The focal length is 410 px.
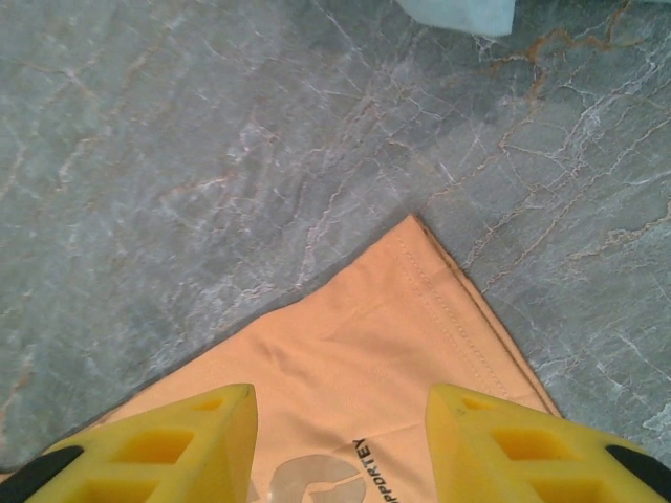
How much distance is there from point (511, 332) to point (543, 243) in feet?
0.139

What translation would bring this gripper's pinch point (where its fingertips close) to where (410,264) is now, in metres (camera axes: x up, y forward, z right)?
(0.028, 0.098, 0.032)

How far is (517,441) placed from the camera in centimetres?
7.1

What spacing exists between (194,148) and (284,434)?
16.9 centimetres

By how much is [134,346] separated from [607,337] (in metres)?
0.261

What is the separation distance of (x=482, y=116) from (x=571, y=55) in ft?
0.133

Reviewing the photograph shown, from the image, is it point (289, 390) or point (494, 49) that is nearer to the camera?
point (494, 49)

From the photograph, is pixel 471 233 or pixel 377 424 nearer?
pixel 471 233

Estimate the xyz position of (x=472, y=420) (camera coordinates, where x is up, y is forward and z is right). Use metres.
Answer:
(-0.030, 0.072, 0.023)

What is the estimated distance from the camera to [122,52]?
0.790 feet

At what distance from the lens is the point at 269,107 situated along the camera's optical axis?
8.36 inches

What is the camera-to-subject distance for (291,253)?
216mm

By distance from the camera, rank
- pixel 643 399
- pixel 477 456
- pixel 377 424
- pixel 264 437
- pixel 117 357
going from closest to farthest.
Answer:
pixel 477 456 → pixel 643 399 → pixel 377 424 → pixel 264 437 → pixel 117 357

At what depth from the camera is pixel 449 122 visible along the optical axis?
0.602 feet

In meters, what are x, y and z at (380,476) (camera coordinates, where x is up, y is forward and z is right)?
(-0.119, 0.212, 0.021)

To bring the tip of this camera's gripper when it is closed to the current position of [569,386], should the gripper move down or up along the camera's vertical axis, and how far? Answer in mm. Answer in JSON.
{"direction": "down", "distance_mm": 25}

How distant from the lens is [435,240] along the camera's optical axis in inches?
7.49

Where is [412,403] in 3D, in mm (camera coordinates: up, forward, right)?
(-77, 202, 36)

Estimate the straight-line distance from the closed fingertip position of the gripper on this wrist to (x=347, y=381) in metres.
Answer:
0.124

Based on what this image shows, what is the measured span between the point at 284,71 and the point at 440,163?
0.093m

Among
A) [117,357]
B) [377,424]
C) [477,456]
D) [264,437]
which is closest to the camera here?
[477,456]

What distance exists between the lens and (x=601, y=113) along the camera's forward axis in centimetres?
16.4

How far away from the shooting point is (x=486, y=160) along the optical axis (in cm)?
18.0

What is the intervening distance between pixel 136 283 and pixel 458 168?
20.2cm

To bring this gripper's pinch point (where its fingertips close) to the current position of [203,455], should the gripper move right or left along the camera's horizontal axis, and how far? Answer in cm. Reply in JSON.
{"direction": "left", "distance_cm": 2.1}

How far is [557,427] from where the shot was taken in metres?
0.069
